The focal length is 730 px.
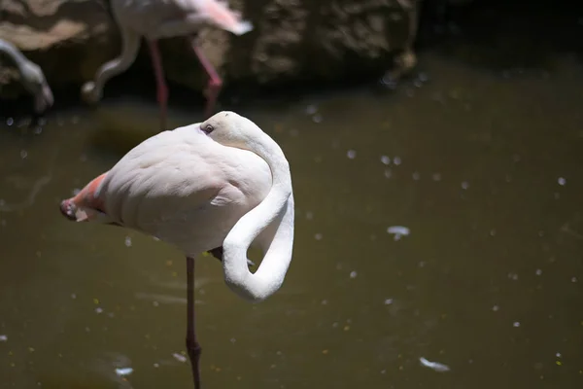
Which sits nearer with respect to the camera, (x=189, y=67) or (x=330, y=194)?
(x=330, y=194)

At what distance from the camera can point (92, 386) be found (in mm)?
2678

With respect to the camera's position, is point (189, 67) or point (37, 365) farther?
point (189, 67)

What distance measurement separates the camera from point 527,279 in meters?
3.20

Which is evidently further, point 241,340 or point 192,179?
point 241,340

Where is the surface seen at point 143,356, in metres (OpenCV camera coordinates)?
(-0.57, 0.62, 2.81)

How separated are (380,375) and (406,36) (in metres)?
2.64

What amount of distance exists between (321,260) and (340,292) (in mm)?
228

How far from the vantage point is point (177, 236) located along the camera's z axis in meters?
2.43

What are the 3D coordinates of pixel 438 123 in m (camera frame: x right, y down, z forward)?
(0.87, -0.42, 4.32)

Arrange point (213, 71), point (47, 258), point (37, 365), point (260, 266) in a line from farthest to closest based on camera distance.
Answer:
point (213, 71), point (47, 258), point (37, 365), point (260, 266)

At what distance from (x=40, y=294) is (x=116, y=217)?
76 cm

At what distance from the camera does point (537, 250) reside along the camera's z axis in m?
3.36

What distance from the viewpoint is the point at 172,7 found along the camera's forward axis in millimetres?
3789

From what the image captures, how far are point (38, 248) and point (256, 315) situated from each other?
1076mm

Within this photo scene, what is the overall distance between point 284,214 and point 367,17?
2.83 m

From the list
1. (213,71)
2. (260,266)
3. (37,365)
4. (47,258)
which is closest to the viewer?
(260,266)

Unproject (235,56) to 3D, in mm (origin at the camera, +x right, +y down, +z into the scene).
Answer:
(-342, -842, 4492)

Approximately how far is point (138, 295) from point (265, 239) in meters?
1.03

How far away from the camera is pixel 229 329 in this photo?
2953mm

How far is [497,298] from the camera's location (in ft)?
10.2

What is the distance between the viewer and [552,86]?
15.3 feet

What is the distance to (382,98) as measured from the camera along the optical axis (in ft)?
15.0
